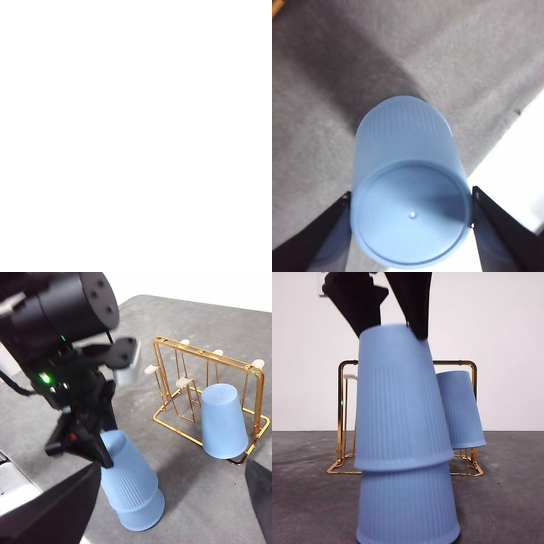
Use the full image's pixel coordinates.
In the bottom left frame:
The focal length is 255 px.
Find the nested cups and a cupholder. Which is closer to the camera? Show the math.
Nested cups: pixel (129, 479), depth ≈ 35.5 cm
Cupholder: pixel (208, 354), depth ≈ 43.3 cm
Depths: 35.5 < 43.3
Answer: nested cups
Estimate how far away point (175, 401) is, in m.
0.62
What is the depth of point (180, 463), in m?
0.49
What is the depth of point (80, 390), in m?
0.28
